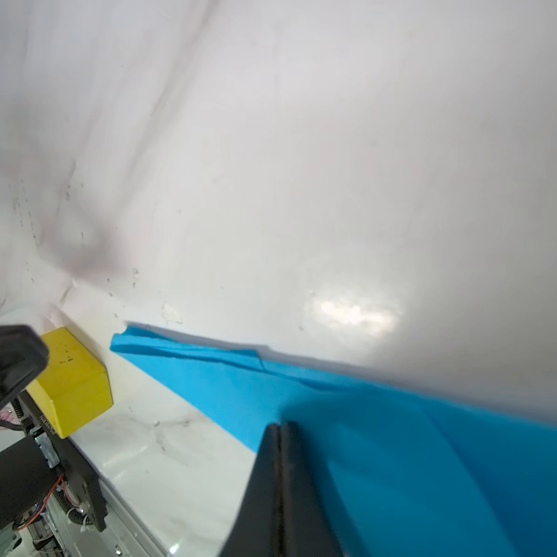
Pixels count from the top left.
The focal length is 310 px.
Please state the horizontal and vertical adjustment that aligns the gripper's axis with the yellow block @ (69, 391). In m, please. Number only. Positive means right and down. (-0.114, 0.048)
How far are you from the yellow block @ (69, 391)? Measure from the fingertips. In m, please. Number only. 0.138
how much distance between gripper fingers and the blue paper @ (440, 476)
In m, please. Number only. 0.046
